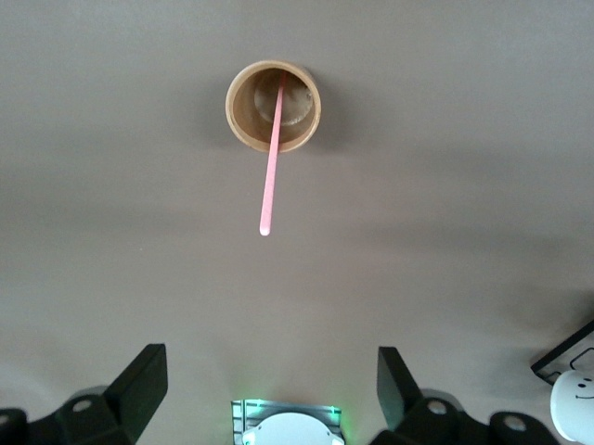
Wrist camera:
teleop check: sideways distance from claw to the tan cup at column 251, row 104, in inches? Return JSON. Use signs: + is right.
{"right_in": -1.6}
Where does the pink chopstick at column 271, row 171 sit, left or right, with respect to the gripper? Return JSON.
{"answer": "left"}
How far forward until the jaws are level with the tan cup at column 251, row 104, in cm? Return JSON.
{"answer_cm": 25.8}
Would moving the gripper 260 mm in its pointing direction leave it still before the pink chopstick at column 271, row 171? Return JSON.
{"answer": false}
